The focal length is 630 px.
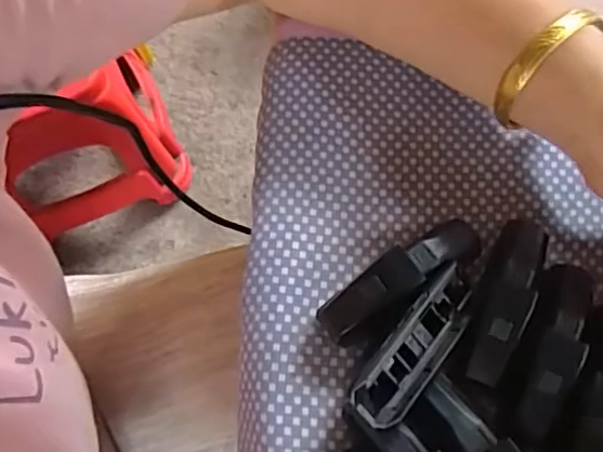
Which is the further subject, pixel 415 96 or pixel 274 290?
pixel 415 96

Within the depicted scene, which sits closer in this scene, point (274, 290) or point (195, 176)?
point (274, 290)

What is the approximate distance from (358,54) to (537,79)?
98 millimetres

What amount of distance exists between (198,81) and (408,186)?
1.044 m

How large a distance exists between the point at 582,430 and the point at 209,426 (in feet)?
0.693

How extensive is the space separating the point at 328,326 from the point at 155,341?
150 millimetres

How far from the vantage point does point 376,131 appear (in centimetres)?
28.9

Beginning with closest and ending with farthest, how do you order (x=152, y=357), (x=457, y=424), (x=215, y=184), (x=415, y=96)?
1. (x=457, y=424)
2. (x=415, y=96)
3. (x=152, y=357)
4. (x=215, y=184)

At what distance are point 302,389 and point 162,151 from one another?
90.5 centimetres

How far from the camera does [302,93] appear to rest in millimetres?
298

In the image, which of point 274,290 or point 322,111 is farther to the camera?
point 322,111

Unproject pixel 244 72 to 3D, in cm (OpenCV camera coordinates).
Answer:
(-11.3, -30.9, 129.0)

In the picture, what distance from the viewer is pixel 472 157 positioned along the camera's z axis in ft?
0.923

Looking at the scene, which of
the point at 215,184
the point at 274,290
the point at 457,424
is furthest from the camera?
the point at 215,184

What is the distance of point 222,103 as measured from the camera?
1.240 m

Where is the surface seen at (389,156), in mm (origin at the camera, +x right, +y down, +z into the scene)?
(40, -32, 284)

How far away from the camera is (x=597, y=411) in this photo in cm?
21.9

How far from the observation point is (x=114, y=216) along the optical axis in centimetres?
114.4

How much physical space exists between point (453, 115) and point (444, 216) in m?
0.051

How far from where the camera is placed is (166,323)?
366mm

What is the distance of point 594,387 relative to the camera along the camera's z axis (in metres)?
0.219

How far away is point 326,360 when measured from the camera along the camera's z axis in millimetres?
254

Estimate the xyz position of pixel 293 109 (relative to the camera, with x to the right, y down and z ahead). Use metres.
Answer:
(-0.003, -0.054, 0.295)
